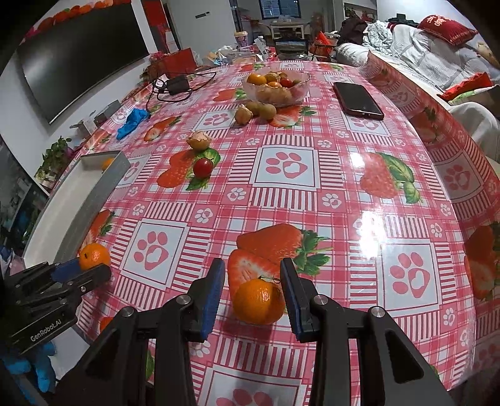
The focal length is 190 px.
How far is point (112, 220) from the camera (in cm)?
21.1
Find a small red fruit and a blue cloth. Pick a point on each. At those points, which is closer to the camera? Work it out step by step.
Small red fruit: at (203, 166), depth ≈ 20.8 cm
Blue cloth: at (137, 114), depth ≈ 37.3 cm
Comparison: 20.8 < 37.3
Closer to the camera: small red fruit
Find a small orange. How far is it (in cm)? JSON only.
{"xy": [257, 302], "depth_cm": 9.5}
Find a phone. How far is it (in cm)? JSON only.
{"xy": [356, 102], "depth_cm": 27.0}
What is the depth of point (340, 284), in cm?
13.3
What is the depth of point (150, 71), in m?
1.72
